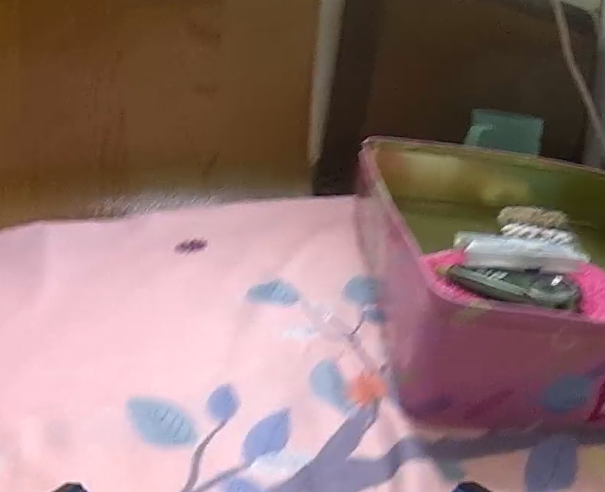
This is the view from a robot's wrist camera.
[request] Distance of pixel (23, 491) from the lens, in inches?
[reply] 7.9 in
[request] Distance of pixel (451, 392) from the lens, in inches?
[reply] 10.0 in
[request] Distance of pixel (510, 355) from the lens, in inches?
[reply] 9.6 in
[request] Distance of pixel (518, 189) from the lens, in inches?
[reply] 20.9 in
